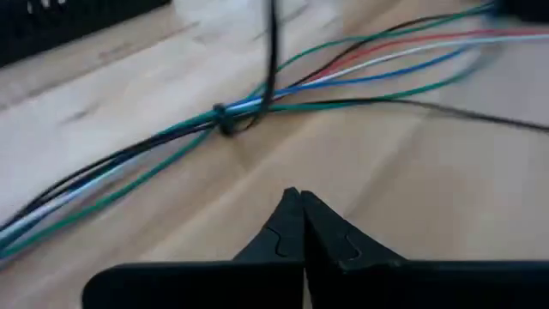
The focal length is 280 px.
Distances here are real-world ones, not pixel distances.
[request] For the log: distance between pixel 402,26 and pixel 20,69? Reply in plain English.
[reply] Taking depth into account, pixel 402,26 and pixel 20,69 are 337 millimeters apart.
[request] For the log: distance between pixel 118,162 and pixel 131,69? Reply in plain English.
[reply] Taking depth into account, pixel 118,162 and pixel 131,69 are 109 millimeters apart.
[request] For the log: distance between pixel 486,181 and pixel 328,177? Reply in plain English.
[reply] Taking depth into account, pixel 486,181 and pixel 328,177 are 76 millimeters apart.
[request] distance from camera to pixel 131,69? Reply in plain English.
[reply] Relative to the camera, pixel 131,69 sits at a depth of 223 millimeters.
